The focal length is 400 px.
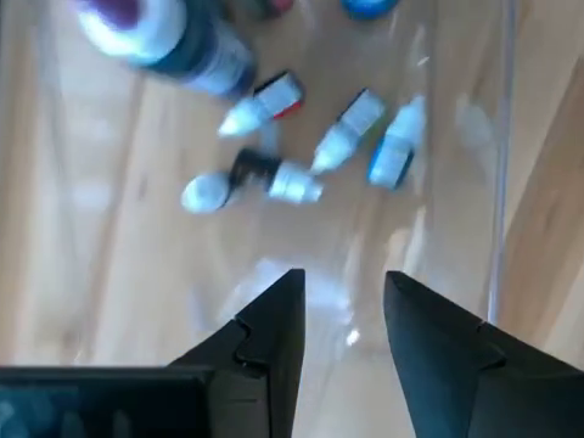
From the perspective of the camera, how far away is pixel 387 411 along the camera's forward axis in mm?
240

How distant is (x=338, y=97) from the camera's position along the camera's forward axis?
0.707ft

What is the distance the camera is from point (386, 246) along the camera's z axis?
224 millimetres

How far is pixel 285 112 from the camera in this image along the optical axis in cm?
21.5

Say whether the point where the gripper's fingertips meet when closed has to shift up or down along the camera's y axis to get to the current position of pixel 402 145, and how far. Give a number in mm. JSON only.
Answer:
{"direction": "up", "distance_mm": 59}

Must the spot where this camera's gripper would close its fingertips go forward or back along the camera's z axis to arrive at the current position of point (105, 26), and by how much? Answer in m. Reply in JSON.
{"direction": "forward", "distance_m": 0.019}

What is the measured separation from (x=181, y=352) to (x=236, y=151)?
0.14 meters

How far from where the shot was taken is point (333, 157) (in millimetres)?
220

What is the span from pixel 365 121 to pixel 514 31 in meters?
0.09

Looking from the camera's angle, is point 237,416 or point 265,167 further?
point 265,167

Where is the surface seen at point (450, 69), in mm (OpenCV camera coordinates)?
(83, -78, 202)

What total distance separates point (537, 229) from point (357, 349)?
4.87 inches

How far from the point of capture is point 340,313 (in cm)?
23.6

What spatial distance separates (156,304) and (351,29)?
20.3 centimetres

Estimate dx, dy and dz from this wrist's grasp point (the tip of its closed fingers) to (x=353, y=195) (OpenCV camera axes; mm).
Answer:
(18, -33, 114)

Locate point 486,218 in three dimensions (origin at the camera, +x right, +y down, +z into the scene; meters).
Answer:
(0.107, 0.000, 0.210)

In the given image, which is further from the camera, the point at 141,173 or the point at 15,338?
the point at 15,338

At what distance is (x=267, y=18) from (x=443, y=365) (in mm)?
204

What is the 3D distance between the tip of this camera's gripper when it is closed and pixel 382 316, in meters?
0.13

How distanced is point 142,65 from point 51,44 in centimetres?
14.3

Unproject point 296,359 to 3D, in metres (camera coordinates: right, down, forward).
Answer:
(0.001, 0.031, 0.085)

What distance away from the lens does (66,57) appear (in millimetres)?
244

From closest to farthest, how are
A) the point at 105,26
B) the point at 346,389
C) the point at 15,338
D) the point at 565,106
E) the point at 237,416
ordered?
the point at 237,416 → the point at 105,26 → the point at 565,106 → the point at 346,389 → the point at 15,338

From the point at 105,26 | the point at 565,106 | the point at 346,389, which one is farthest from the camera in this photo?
the point at 346,389

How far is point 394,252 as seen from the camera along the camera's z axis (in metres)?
0.22

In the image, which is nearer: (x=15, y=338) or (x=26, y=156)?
(x=26, y=156)

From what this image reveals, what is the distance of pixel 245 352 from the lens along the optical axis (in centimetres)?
6.2
